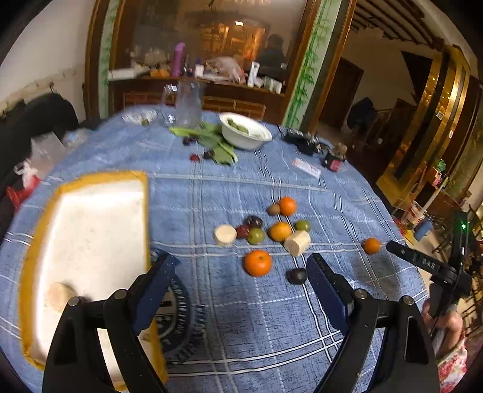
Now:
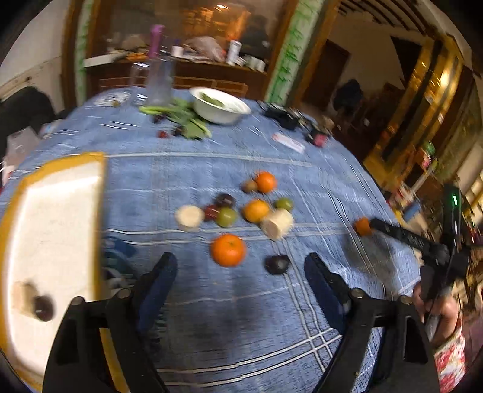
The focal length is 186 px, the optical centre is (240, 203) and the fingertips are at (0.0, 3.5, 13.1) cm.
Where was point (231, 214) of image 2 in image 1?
[260, 233]
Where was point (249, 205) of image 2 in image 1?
[274, 226]
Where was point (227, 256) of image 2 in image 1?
[257, 268]
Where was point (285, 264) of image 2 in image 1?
[303, 276]
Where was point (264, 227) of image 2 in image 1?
[287, 246]
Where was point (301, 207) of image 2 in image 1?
[317, 228]
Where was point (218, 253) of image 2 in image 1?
[249, 265]
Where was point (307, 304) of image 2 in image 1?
[320, 310]
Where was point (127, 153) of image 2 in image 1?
[164, 173]
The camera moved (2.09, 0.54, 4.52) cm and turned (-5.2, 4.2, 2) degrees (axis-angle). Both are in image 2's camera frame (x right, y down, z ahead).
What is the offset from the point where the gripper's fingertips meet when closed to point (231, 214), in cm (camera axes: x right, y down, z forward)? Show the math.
Match in image 1: (260, 233)
Lens distortion: small
With the camera's turn undone = (260, 233) rotated by (5.2, -4.2, -2) degrees = (247, 215)
Disparity in x = 247 − 231 = 16 px
Pixels from centre = 247 − 240 = 7 px
Depth = (focal length × move right − pixels from centre × move ahead) ÷ disparity = (186 × 2.09 − 7 × 4.52) ÷ 16 = (388.74 − 31.64) ÷ 16 = 357.1 ÷ 16 = 22.3 cm
Right of the camera = (x − centre x) × depth ÷ focal length = (231 − 240) × 22.3 ÷ 186 = -1.1 cm
Down from the camera = (y − centre y) × depth ÷ focal length = (214 − 203) × 22.3 ÷ 186 = 1.3 cm
From the fingertips = (right, down, depth) − fingertips = (-1.1, 1.3, 22.3) − (0.0, 3.5, 13.1) = (-1.1, -2.2, 9.2) cm
Would closing now pinch that exact spot? no
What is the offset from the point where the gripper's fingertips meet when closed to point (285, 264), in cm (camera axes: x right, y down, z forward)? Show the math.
Match in image 1: (303, 276)
Lens distortion: too large to triangulate
Depth by eye ≈ 19.7 cm
Right of the camera ≈ 5.0 cm
Down from the camera ≈ 6.8 cm
From the fingertips = (right, down, depth) − fingertips = (5.0, 6.8, 19.7) − (0.0, 3.5, 13.1) = (5.0, 3.3, 6.6) cm
Would closing now pinch that exact spot? no
